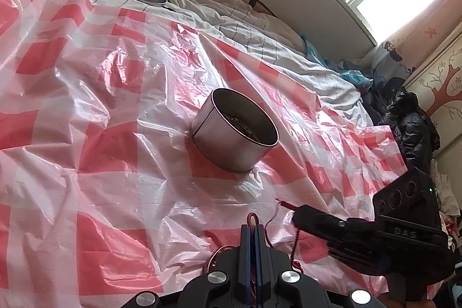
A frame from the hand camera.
Is the dark bag near (412, 126) closer to the image's right edge than to its left edge? yes
Should someone behind the camera, looking the same way, grab the dark bag near (412, 126) with their left or right hand to avoid reaching across their body? right
